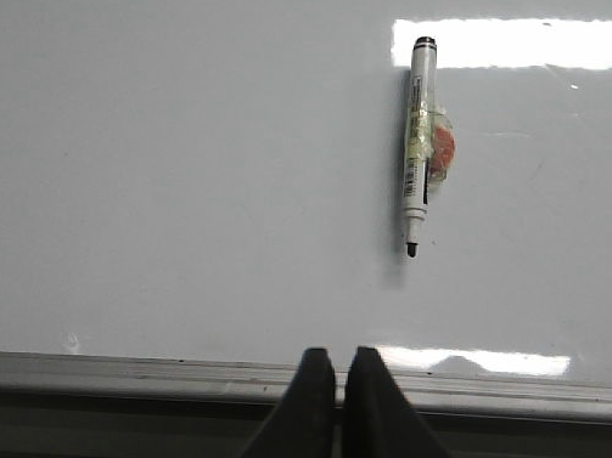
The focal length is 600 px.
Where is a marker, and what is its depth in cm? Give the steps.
Position in the image: (419, 148)
Edges: (414, 257), (423, 37)
Apparent size = √((423 − 414)² + (257 − 37)²) = 220 px
Real size ≈ 13.4 cm
Depth = focal length × real size / apparent size = 600 × 13.4 / 220 = 36.5 cm
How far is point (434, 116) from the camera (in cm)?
36.2
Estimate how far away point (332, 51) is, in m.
0.383
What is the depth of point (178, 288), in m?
0.338
